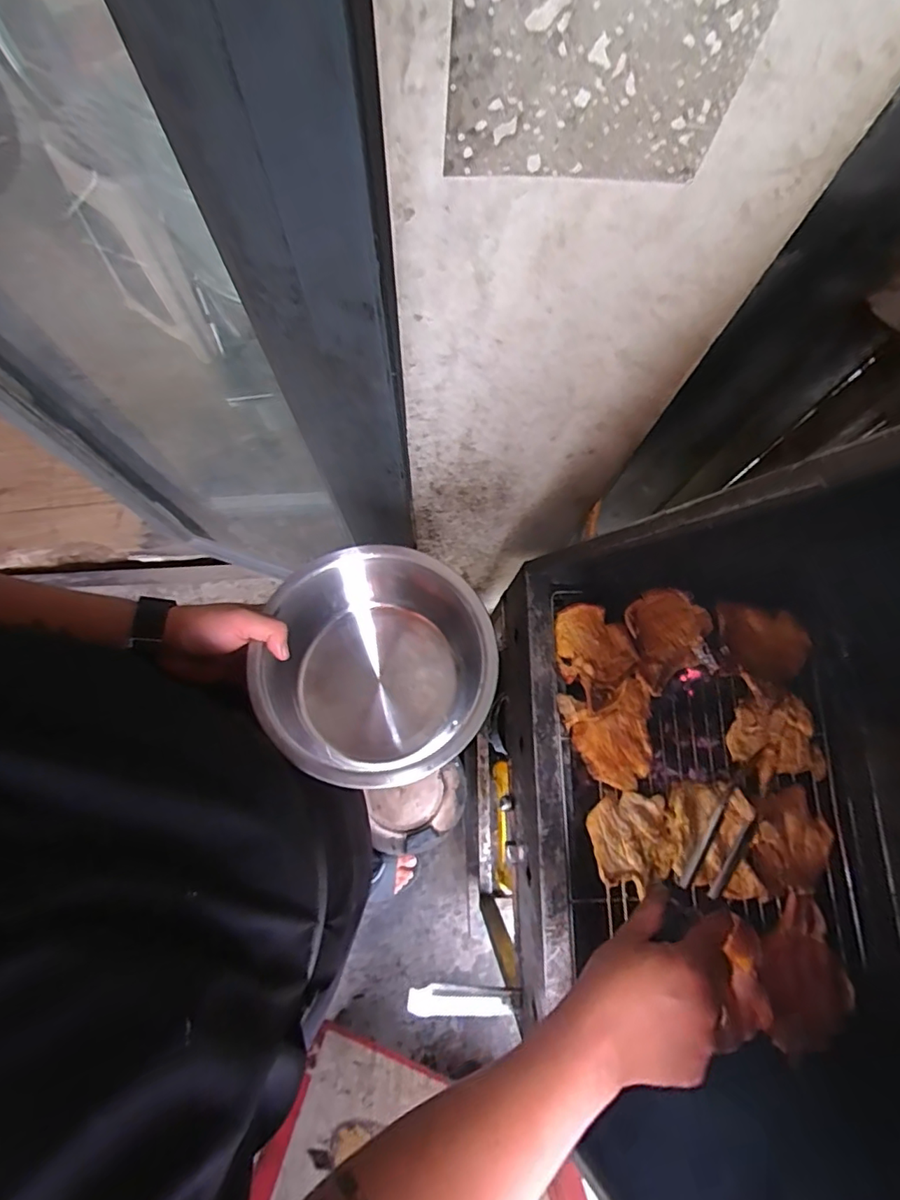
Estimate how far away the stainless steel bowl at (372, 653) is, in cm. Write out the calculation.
Edges: (246, 667), (498, 667)
Real size ≈ 25.6 cm
Apparent size = 498 - 246 = 252 px
Focal length ≈ 540 px
Depth = focal length · real size / apparent size = 540 · 25.6 / 252 = 54.9 cm
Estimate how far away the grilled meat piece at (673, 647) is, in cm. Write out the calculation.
Edges: (638, 672), (710, 617)
Real size ≈ 11.1 cm
Apparent size = √((710 - 638)² + (672 - 617)²) = 91 px
Depth = focal length · real size / apparent size = 540 · 11.1 / 91 = 65.9 cm
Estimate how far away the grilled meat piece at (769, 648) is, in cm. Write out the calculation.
Edges: (720, 642), (811, 642)
Real size ≈ 11.3 cm
Apparent size = 811 - 720 = 91 px
Depth = focal length · real size / apparent size = 540 · 11.3 / 91 = 67.1 cm
